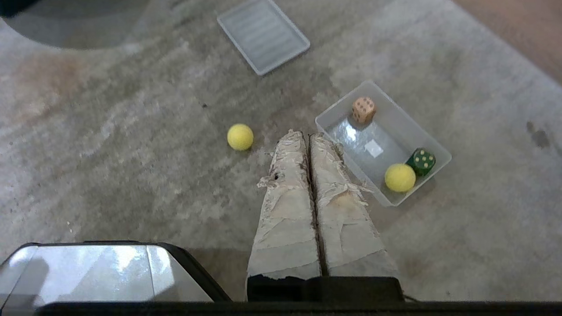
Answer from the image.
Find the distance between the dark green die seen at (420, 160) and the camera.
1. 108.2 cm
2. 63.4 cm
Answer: 2
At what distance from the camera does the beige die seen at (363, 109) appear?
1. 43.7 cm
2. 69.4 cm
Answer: 2
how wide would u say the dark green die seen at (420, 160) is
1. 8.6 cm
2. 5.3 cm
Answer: 2
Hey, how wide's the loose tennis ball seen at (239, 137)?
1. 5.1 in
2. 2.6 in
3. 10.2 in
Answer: 2
